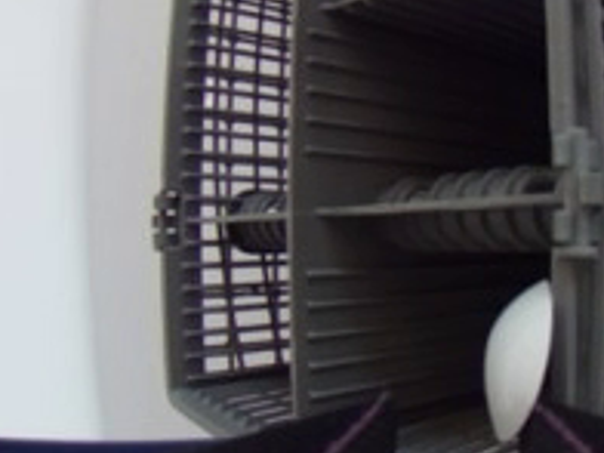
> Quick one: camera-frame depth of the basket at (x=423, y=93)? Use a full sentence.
The distance from the camera to the basket at (x=423, y=93) is 17.8 cm.
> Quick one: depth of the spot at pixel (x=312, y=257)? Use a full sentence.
The distance from the camera to the spot at pixel (x=312, y=257) is 16.0 cm.
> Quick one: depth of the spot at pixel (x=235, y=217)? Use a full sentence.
The distance from the camera to the spot at pixel (x=235, y=217) is 20.9 cm.
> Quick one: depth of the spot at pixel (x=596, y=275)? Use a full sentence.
The distance from the camera to the spot at pixel (x=596, y=275) is 10.0 cm.
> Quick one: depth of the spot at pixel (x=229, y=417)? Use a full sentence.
The distance from the camera to the spot at pixel (x=229, y=417) is 18.1 cm.
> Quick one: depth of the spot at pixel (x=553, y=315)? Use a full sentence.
The distance from the camera to the spot at pixel (x=553, y=315) is 10.3 cm.
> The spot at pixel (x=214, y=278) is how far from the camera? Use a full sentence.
The estimated depth of the spot at pixel (x=214, y=278) from the camera is 21.9 cm.
